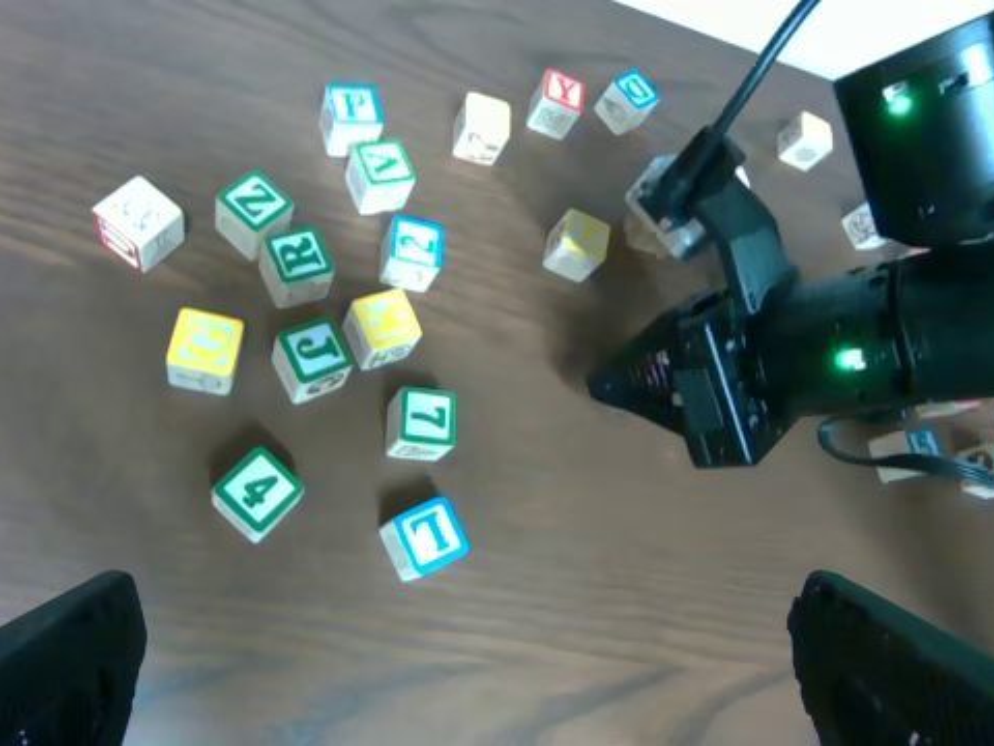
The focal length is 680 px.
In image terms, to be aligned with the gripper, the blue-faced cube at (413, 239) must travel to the right.
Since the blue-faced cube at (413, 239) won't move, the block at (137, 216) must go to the right in the image to meet it.
